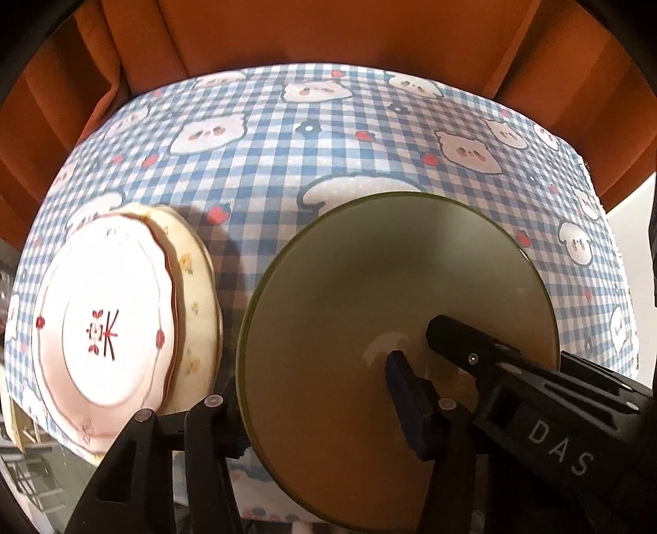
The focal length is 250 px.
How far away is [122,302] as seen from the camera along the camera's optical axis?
14.0 centimetres

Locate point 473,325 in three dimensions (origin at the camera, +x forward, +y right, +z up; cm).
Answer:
(11.5, 7.3, -2.0)

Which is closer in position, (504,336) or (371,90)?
(504,336)

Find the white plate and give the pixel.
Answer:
(102, 328)

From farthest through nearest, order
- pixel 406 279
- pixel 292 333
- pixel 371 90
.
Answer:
1. pixel 371 90
2. pixel 406 279
3. pixel 292 333

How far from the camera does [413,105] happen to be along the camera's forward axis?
0.289 m

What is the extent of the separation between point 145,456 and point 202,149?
0.948 ft

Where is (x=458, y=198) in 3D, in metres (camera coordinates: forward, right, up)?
(0.230, 0.134, 0.094)

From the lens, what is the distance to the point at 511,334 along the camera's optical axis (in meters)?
0.098

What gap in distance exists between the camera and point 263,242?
0.195m

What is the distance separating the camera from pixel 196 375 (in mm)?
119

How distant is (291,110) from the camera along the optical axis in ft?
0.848

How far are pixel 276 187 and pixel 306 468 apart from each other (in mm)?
213

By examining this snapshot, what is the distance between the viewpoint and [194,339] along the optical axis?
12.5 cm

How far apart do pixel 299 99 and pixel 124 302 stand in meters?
0.314

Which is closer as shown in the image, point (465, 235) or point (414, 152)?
point (465, 235)

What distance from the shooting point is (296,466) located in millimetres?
73

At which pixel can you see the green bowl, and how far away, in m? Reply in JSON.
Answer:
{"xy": [369, 287], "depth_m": 0.125}

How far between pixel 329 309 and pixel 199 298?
0.078 meters
